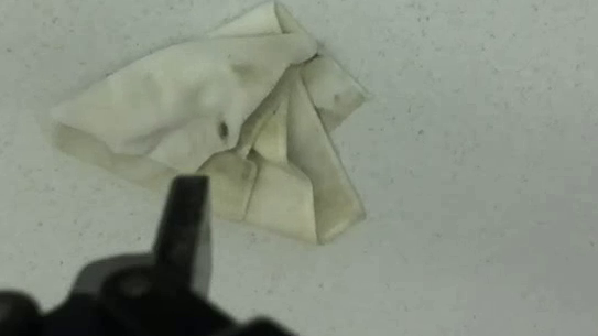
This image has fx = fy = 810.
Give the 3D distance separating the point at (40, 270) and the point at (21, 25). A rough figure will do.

17 cm

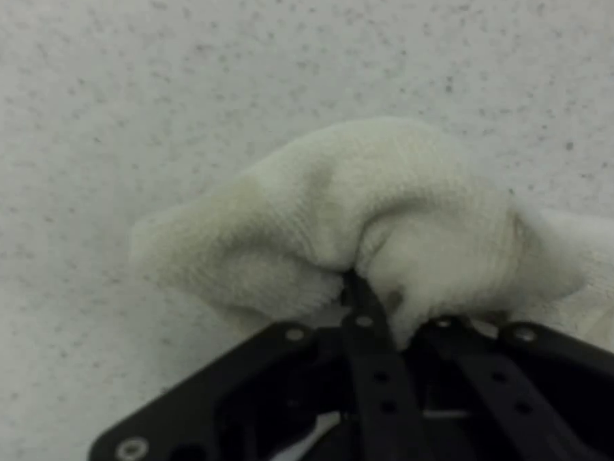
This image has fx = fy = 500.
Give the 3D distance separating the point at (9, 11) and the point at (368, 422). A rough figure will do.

14 cm

